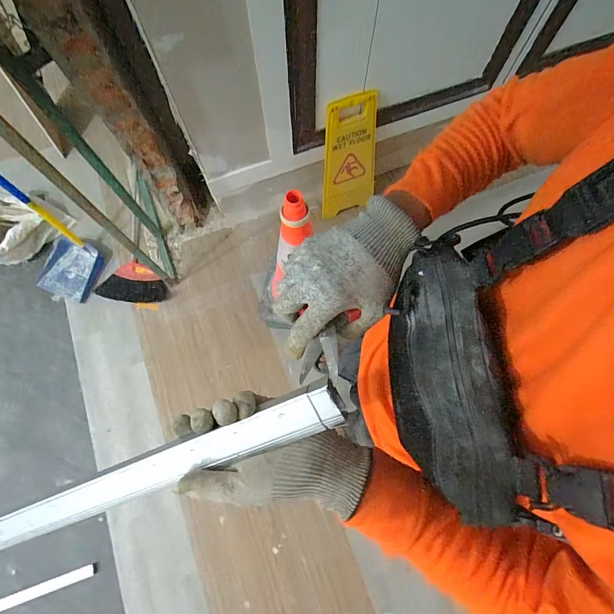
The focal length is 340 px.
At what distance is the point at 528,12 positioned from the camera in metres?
1.363

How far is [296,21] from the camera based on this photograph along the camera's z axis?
959 mm

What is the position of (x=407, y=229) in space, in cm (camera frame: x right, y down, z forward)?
(9.8, -7.6, 33.7)

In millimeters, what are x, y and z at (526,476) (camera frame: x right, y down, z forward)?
(153, 118, 241)

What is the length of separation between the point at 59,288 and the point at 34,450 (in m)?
0.817

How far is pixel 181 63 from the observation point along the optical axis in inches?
42.04

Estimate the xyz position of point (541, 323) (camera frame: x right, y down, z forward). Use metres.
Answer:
(0.183, 0.012, 0.268)

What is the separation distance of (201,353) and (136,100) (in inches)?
43.02

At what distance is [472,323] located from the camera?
11.71 inches

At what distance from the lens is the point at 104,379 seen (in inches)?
67.01

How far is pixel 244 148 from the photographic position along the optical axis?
1472 millimetres

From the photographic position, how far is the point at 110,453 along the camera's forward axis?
5.457ft

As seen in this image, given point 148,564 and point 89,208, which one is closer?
point 89,208

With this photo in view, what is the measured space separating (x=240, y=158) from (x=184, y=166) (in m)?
0.294

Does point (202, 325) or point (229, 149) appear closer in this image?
point (229, 149)

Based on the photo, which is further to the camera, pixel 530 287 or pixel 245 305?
pixel 245 305

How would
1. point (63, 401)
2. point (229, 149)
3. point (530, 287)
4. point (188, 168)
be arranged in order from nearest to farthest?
point (530, 287)
point (229, 149)
point (188, 168)
point (63, 401)

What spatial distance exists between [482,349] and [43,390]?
2.164 metres

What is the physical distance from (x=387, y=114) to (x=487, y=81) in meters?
0.528

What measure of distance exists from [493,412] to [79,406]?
82.54 inches

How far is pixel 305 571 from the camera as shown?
140.5 cm

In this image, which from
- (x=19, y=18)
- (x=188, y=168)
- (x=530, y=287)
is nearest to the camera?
(x=530, y=287)

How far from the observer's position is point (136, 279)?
1.837m
